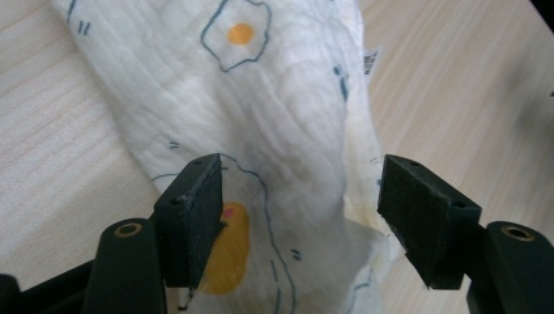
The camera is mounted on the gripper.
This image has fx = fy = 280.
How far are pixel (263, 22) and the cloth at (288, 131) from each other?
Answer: roughly 0.040 m
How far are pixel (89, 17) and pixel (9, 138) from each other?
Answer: roughly 0.053 m
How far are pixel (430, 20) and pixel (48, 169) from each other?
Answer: roughly 0.248 m
